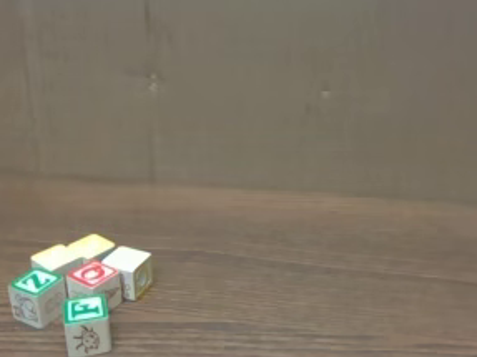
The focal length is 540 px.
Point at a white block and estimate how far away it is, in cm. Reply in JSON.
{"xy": [37, 289], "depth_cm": 39.6}
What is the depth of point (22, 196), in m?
0.623
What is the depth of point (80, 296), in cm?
41.1
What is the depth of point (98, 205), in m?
0.606
